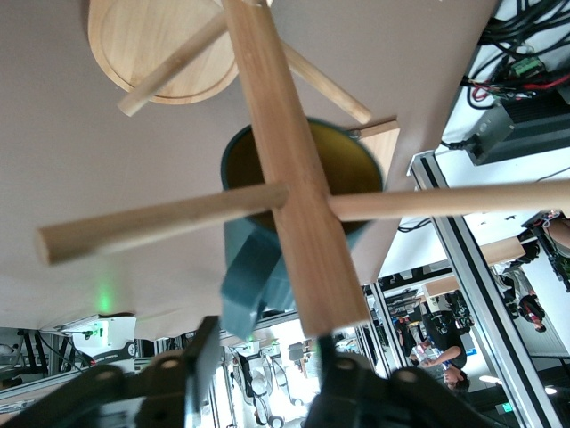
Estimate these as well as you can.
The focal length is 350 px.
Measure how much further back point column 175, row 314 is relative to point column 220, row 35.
1160mm
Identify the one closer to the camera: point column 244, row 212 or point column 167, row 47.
Point column 244, row 212
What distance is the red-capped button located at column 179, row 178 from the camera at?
Not found
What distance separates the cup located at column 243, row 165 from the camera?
173mm
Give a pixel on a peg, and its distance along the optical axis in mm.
column 150, row 223, 91mm
